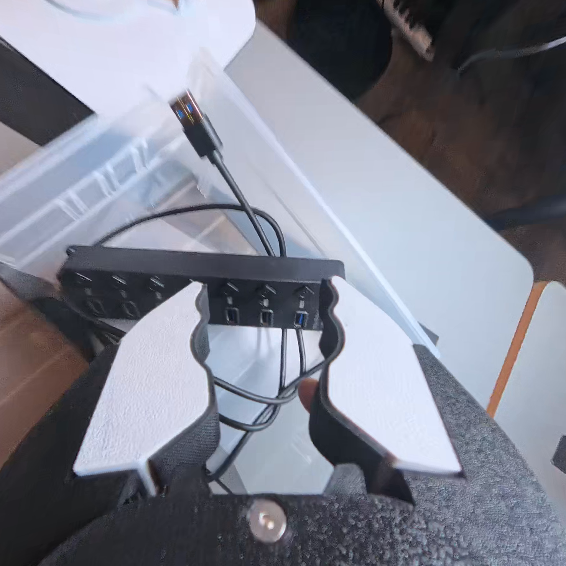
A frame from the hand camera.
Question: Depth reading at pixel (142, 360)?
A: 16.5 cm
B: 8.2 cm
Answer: B

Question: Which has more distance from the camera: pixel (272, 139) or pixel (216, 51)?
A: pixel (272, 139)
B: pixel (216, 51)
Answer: B

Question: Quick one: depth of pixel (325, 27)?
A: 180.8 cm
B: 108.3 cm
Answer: B

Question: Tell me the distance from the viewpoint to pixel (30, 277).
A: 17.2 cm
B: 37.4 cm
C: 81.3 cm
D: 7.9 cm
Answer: A

